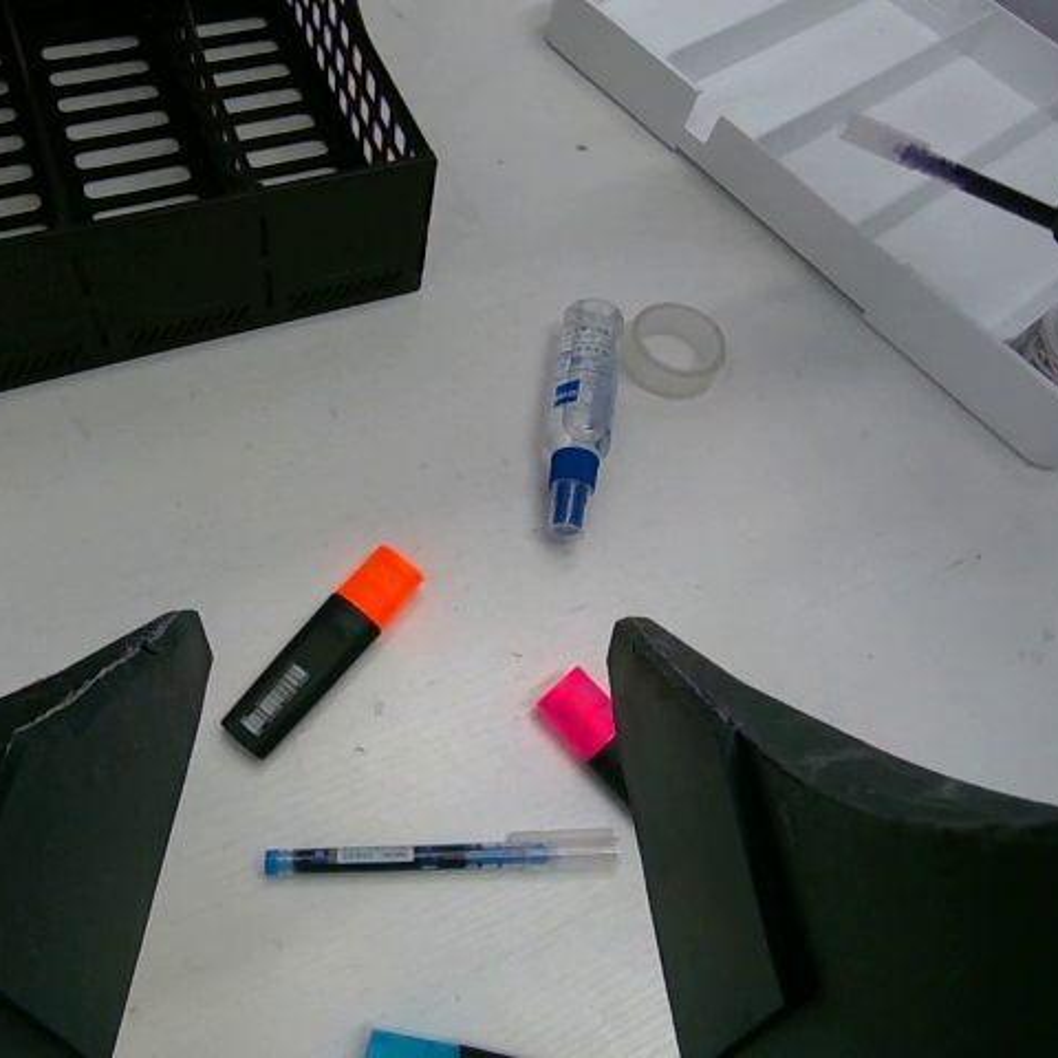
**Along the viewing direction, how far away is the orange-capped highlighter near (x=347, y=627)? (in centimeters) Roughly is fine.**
about 37 cm

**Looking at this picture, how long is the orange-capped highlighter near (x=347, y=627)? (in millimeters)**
about 104 mm

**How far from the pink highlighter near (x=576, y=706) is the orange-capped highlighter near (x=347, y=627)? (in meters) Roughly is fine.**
about 0.10 m

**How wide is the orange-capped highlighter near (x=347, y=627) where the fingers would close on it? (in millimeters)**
about 25 mm

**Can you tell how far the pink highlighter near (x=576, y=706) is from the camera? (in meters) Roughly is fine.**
about 0.36 m

